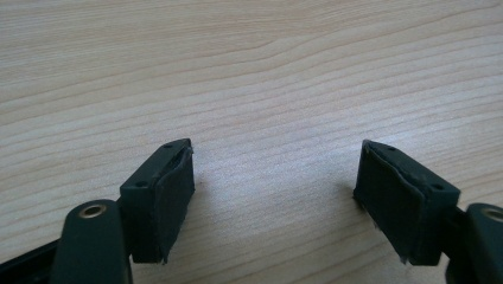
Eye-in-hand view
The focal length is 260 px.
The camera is 10.9 centimetres above the table.
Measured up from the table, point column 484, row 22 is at 0.0 centimetres.
